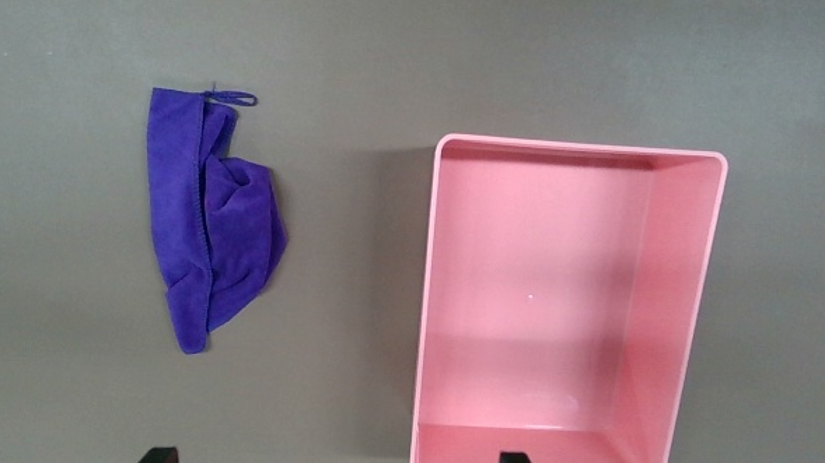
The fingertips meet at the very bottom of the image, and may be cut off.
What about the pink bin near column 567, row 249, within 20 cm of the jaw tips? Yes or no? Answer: No.
